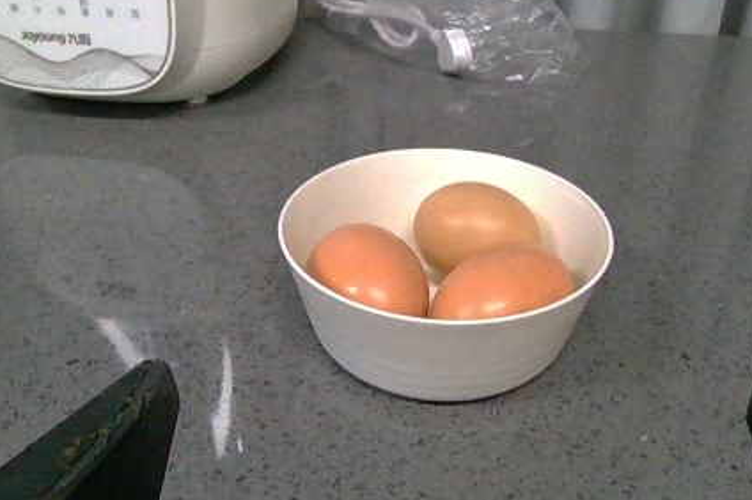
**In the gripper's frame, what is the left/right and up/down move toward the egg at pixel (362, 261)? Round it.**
0.02 metres to the left; 0.06 metres down

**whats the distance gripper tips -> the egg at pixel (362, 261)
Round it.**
Approx. 0.14 metres

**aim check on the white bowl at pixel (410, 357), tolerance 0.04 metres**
Nope

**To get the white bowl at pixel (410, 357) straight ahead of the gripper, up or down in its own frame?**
Down

